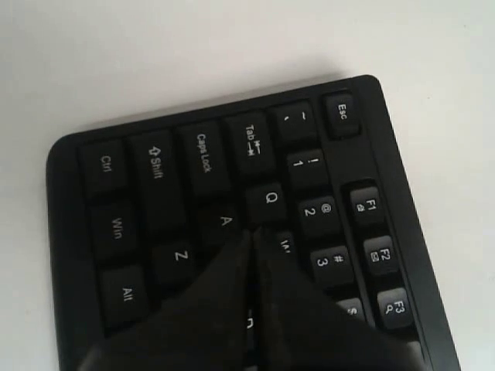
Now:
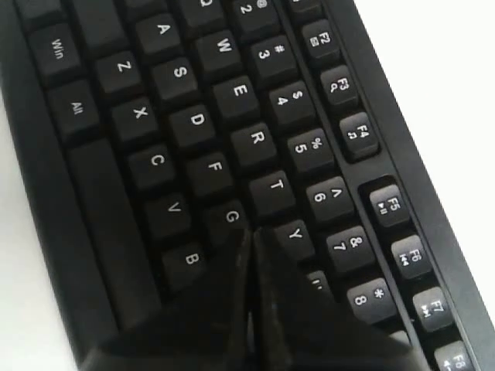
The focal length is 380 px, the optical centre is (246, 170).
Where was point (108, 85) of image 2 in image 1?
[162, 273]
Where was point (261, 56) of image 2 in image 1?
[319, 263]
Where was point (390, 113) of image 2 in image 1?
[442, 339]
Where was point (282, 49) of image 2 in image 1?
[341, 258]
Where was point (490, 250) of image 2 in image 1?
out of view
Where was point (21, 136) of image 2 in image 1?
[65, 311]
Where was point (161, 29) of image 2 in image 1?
[222, 221]
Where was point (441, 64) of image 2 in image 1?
[491, 273]
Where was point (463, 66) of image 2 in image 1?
out of view
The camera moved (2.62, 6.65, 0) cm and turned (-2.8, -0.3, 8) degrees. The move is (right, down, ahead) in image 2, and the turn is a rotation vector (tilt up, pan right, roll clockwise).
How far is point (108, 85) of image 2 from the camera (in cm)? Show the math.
Same point in image 1: (162, 273)
Lens distortion: small
Corrected for the turn = (162, 273) rotated by (2.8, 0.3, -8) degrees = (179, 264)
Disparity in y = 264 - 85 = 179 px
Pixels from centre = 264 - 170 = 94 px
Depth = (focal length * move down - pixels from centre * move ahead) / disparity = (380 * 6.65 - 94 * 0) / 179 = (2527 - 0) / 179 = 2527 / 179 = 14.1 cm
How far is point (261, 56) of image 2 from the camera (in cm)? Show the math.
Same point in image 1: (319, 263)
Lens distortion: small
Corrected for the turn = (319, 263) rotated by (2.8, 0.3, -8) degrees = (331, 233)
Disparity in y = 233 - 56 = 177 px
Pixels from centre = 233 - 170 = 63 px
Depth = (focal length * move down - pixels from centre * move ahead) / disparity = (380 * 6.65 - 63 * 0) / 177 = (2527 - 0) / 177 = 2527 / 177 = 14.3 cm
